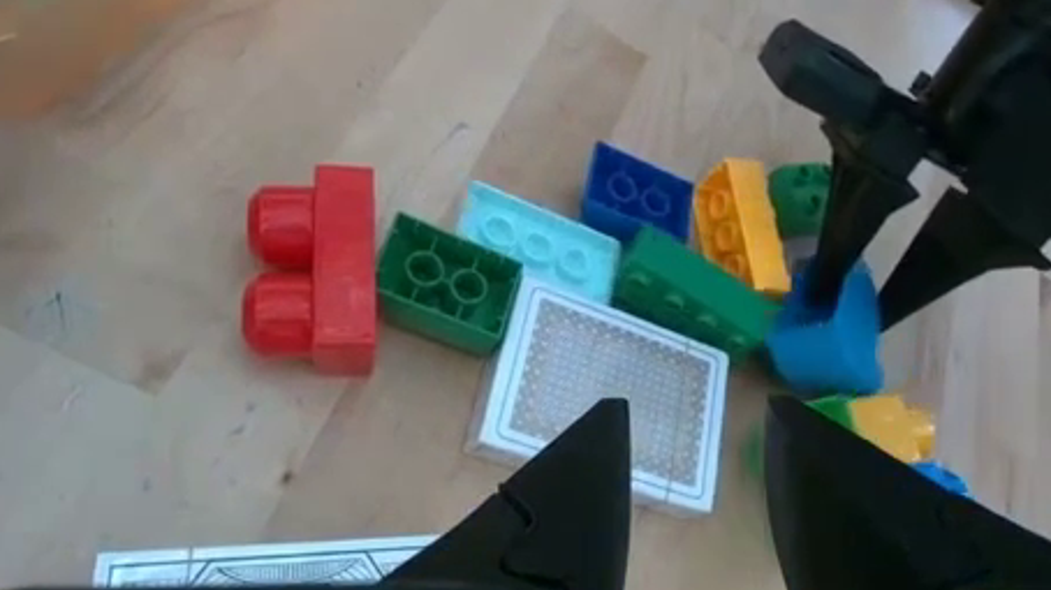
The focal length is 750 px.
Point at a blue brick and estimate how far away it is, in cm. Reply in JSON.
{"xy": [640, 197], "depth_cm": 31.5}
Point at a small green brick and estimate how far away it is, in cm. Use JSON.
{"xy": [679, 292], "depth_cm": 29.1}
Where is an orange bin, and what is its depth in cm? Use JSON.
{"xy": [42, 24], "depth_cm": 21.0}
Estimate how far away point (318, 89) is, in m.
0.289
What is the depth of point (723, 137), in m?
0.382
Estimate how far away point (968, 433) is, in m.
0.379
